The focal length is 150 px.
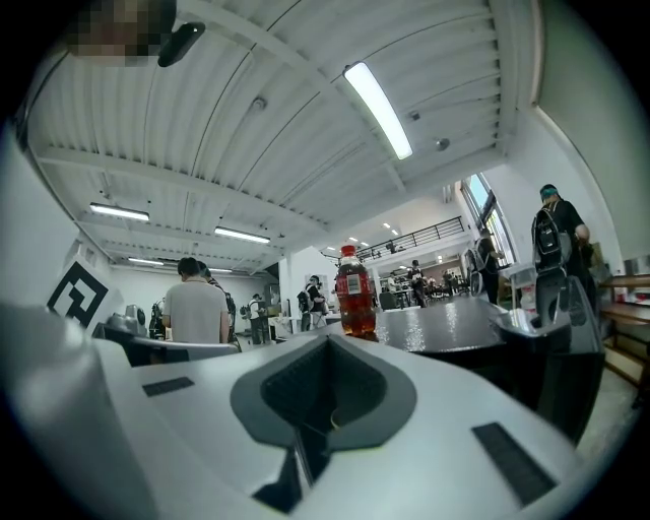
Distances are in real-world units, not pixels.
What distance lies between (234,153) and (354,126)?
56.53 inches

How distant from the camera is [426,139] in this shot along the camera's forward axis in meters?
1.53

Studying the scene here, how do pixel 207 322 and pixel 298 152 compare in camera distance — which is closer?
pixel 207 322

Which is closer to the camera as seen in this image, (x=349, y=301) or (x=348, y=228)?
(x=349, y=301)

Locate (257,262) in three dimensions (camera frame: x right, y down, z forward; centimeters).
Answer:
(-208.2, 10.7, 431.9)

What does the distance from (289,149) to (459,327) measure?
6.929 feet

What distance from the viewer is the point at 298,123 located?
1289mm

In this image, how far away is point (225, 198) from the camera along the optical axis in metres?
1.95

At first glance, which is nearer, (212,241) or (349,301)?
(349,301)

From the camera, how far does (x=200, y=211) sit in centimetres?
228.6

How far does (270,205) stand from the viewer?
8.161 feet

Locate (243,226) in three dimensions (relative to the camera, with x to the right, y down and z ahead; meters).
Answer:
(-1.842, -0.700, 3.070)

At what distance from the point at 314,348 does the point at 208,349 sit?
3.87 inches

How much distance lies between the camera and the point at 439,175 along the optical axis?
6.620ft

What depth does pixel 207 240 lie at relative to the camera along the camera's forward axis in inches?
120.96

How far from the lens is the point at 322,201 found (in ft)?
8.84

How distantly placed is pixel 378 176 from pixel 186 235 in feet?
13.49

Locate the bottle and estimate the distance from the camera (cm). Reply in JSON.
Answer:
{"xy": [355, 294], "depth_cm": 24.6}
